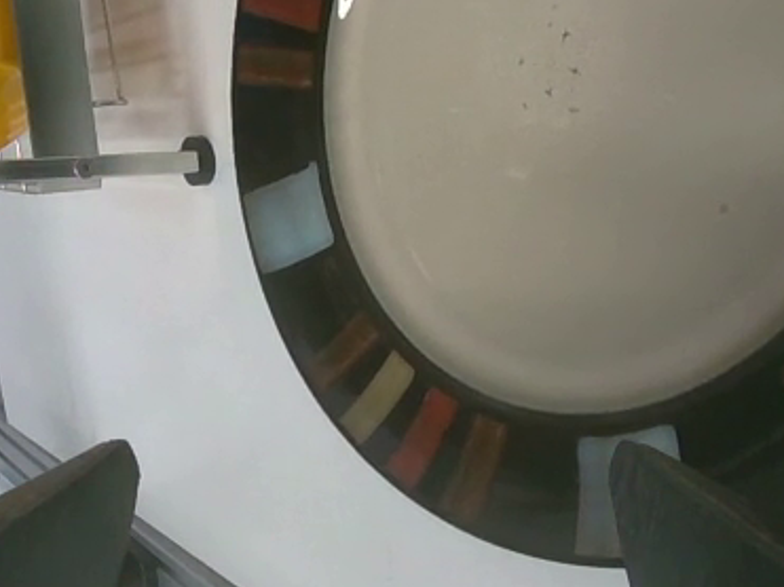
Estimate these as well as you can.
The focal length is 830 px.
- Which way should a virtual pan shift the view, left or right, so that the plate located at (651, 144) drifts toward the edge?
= left
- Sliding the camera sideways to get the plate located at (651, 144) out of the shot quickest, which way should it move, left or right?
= left
